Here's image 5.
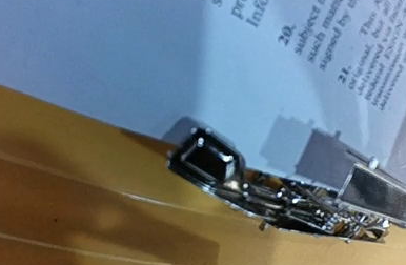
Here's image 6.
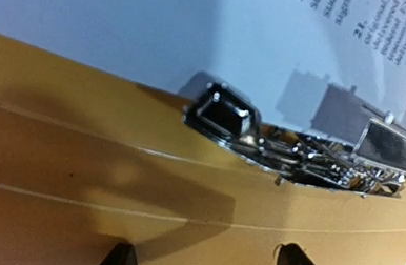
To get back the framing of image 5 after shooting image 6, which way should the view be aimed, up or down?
up
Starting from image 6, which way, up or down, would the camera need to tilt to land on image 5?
up
